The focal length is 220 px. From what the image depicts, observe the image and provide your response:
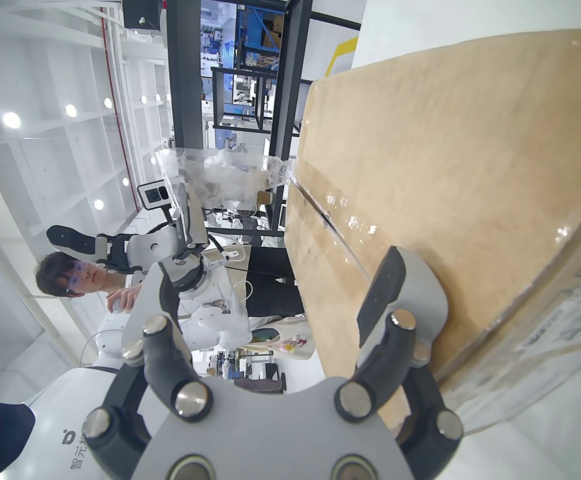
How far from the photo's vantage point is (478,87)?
7.1 centimetres

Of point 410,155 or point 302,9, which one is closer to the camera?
point 410,155

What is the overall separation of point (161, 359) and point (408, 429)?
7.8cm

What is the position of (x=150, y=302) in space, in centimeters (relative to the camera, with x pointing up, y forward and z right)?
(-2.7, 8.9, -5.6)

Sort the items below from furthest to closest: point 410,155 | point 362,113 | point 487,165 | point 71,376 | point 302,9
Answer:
point 302,9 > point 71,376 > point 362,113 > point 410,155 > point 487,165

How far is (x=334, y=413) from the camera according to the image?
0.054 m

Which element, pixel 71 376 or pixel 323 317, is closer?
pixel 323 317

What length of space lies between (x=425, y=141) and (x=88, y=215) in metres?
4.903

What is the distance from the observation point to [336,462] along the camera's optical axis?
0.046 m

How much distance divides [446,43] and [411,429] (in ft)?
1.286

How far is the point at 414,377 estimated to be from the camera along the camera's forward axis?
72 millimetres

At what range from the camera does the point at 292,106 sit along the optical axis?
659 millimetres

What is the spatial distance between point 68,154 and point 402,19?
468.6 cm

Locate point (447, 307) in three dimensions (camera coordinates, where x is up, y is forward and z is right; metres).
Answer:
(-0.025, 0.076, 0.057)

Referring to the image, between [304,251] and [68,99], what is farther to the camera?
[68,99]

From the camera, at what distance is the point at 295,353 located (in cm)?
129.0

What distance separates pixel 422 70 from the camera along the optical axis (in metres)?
0.095

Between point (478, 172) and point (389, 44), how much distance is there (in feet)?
1.496

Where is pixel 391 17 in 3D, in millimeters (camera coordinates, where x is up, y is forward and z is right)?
(394, 362, 189)

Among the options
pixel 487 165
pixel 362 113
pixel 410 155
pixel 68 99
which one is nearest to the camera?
pixel 487 165

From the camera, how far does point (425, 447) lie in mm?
55

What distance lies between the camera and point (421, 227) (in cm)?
9.5

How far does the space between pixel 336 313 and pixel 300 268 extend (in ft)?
0.328
